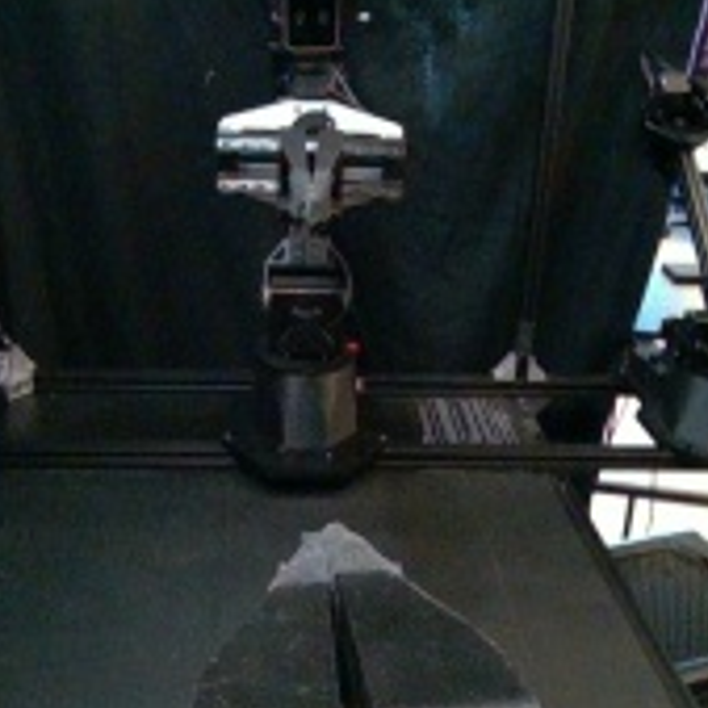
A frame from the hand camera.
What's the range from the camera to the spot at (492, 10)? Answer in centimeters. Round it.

Maybe 100 centimeters.

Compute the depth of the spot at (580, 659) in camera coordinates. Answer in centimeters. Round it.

61 centimeters from the camera.

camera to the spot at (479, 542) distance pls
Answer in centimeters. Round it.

Roughly 74 centimeters.

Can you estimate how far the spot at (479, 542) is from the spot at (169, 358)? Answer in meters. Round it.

Roughly 0.59 meters.

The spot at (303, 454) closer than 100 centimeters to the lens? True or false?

true

